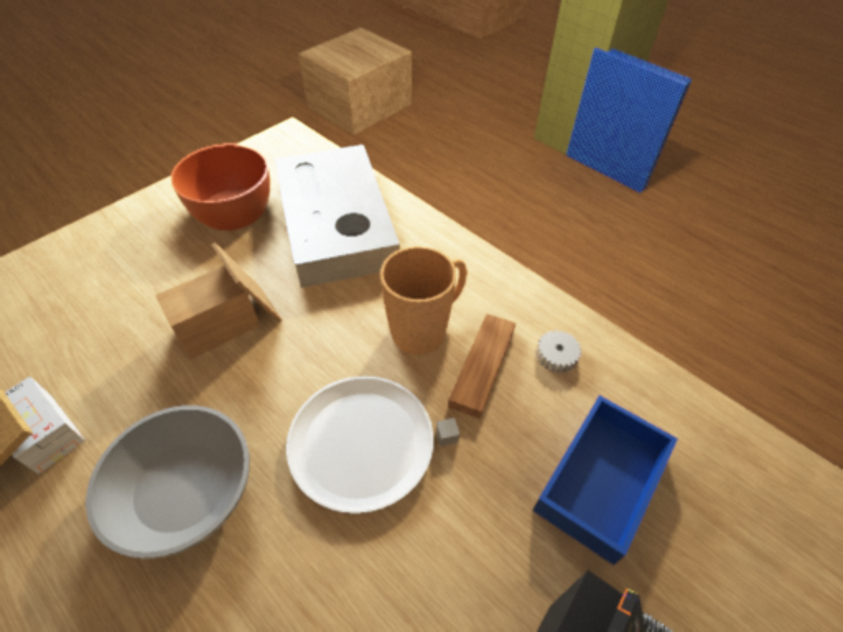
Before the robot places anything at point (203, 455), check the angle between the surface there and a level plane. 1°
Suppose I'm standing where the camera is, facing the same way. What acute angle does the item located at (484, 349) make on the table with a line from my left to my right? 67°
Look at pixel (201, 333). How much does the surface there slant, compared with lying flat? 90°
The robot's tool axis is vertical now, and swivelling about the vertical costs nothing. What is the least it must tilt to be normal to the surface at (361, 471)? 0°
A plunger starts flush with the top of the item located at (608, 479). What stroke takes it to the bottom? 2.9 cm
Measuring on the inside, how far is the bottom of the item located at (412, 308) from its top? 10.0 cm
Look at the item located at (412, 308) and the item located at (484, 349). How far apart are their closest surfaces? 3.4 cm
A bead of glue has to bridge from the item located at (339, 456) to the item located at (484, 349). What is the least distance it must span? 2.6 cm
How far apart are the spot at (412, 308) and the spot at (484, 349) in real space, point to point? 11.1 cm
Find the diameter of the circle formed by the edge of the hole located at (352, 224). 4.7 cm
